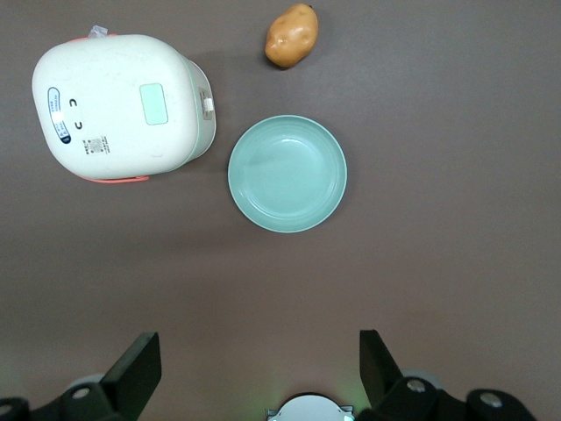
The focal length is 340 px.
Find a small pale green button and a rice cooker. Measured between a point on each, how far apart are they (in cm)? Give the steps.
Small pale green button: pixel (151, 92), depth ≈ 38.0 cm
Rice cooker: pixel (125, 107), depth ≈ 38.3 cm
Gap across the image ≈ 3.4 cm
Depth gap = 38.3 - 38.0 = 0.3 cm
Total distance = √(gap across the image² + depth gap²) = √(3.4² + 0.3²) = 3.4 cm
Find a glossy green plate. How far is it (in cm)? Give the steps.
Pixel: (287, 168)
Edge pixels: (228, 173), (346, 173)
Apparent size = 346 - 228 = 118 px
Actual size ≈ 19.8 cm
Distance from the camera = focal length · actual size / apparent size = 340 · 19.8 / 118 = 57.1 cm
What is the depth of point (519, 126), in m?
0.554
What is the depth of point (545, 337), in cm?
65.2
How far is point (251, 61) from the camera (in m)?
0.542
